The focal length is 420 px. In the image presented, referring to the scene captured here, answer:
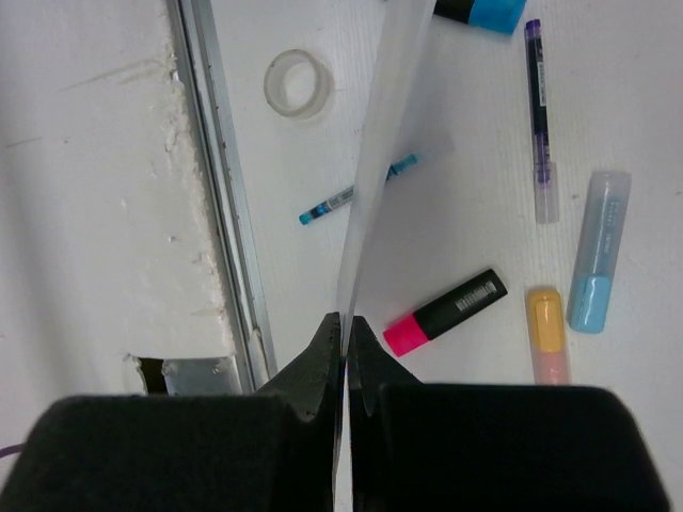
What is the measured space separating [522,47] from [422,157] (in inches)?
4.01

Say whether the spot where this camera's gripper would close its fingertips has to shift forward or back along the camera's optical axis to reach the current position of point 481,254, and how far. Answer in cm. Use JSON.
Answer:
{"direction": "forward", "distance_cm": 18.2}

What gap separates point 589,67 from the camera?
285mm

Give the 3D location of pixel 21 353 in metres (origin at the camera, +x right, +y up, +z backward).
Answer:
(-0.396, -0.115, -0.505)

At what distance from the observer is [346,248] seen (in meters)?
0.366

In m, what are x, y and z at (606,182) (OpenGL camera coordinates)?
(0.183, 0.053, -0.292)

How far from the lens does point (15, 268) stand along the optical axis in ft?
1.577

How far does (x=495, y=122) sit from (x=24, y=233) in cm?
50.3

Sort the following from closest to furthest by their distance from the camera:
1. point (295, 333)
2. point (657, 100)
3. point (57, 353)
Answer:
point (657, 100) → point (295, 333) → point (57, 353)

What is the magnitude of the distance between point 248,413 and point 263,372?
403mm

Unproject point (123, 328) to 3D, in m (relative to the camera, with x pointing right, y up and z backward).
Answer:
(-0.240, -0.074, -0.447)

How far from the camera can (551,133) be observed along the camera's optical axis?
0.983ft

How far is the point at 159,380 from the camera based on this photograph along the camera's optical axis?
0.419m

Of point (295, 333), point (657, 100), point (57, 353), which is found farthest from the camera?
point (57, 353)

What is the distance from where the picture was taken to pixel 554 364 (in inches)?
12.54

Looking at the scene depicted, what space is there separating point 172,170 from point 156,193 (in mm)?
30

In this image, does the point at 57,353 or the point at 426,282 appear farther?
the point at 57,353

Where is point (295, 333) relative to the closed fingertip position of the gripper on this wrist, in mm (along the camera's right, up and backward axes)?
(-46, -46, -244)

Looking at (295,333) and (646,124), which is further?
(295,333)

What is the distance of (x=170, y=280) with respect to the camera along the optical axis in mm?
415

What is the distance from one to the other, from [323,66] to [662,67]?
0.776 ft

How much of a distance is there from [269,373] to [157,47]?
1.048 ft

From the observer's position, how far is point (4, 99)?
43.6cm

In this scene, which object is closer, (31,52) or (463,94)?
(463,94)

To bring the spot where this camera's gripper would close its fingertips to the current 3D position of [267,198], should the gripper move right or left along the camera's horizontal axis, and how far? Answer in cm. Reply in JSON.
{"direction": "left", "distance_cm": 6.9}

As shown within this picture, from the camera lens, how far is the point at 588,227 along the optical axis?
0.301 meters

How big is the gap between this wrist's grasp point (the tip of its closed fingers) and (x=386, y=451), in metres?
0.115
